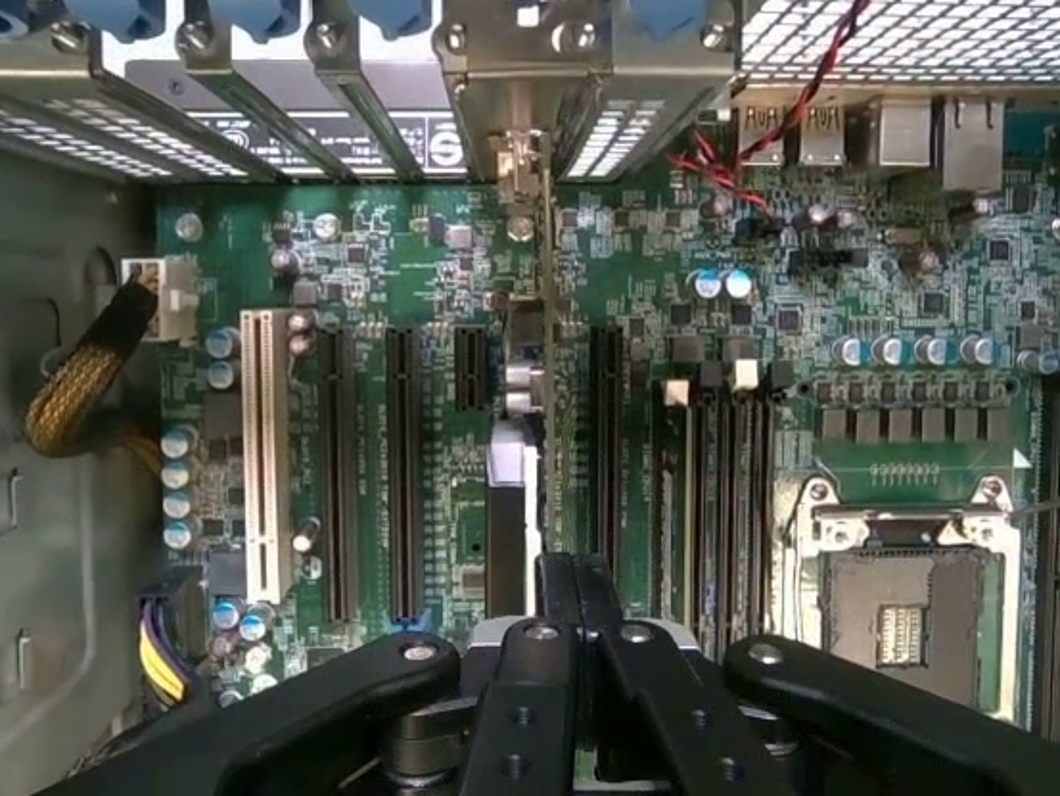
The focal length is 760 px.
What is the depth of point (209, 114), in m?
0.147
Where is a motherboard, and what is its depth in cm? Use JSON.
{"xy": [794, 398], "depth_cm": 23.4}
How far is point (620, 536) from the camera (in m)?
0.232
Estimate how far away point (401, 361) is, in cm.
22.4
